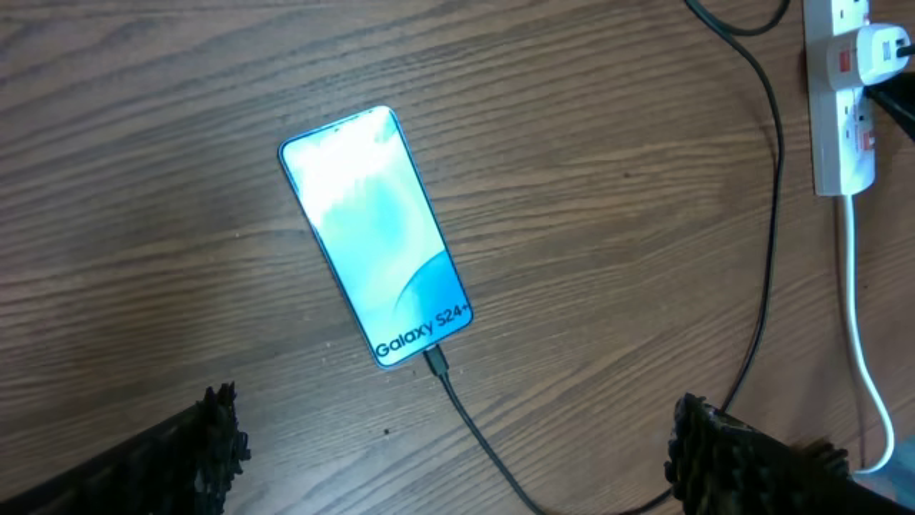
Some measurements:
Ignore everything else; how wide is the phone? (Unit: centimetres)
7.3
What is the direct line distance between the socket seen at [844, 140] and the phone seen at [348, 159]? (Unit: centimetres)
47.0
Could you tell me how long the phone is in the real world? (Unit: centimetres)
15.8
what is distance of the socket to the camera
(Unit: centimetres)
44.3
